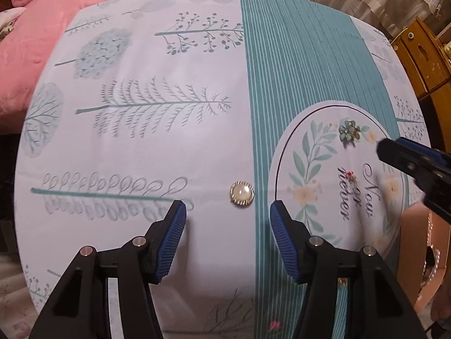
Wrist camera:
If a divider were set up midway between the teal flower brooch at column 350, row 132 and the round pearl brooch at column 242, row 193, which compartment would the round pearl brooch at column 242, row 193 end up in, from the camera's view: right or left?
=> left
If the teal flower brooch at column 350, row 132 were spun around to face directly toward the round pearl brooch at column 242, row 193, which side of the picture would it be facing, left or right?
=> left
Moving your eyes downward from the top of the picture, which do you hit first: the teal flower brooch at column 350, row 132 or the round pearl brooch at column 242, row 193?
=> the teal flower brooch
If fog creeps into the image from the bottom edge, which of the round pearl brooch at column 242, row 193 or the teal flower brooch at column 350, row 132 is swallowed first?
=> the round pearl brooch
